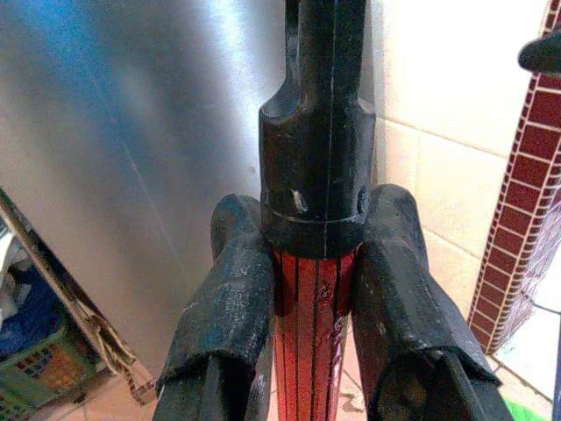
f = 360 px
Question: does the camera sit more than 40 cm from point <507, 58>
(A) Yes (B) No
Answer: A

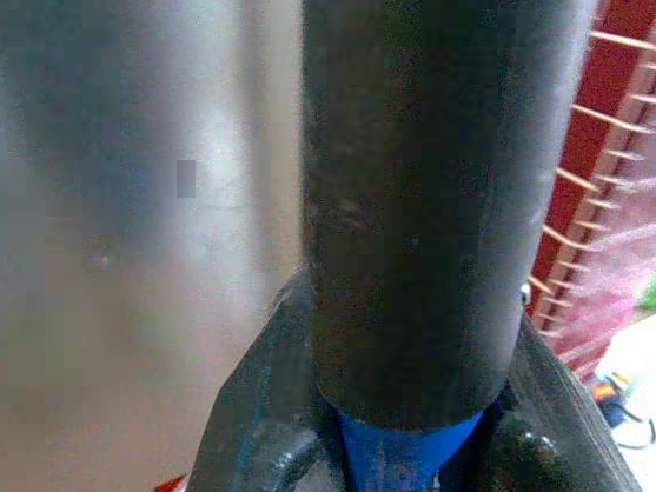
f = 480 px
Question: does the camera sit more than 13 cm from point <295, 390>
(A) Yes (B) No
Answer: B

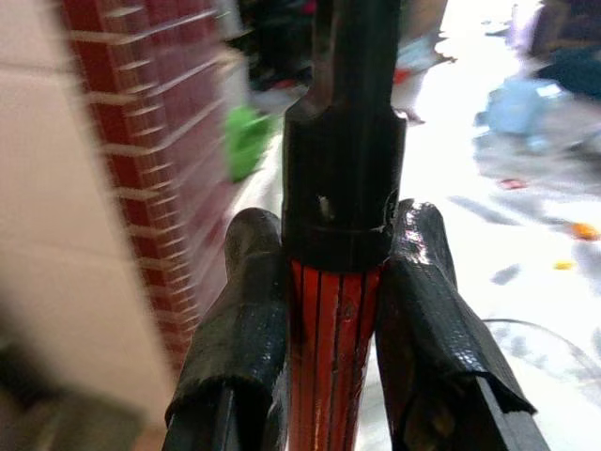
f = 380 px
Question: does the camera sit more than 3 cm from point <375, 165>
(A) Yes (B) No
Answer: A

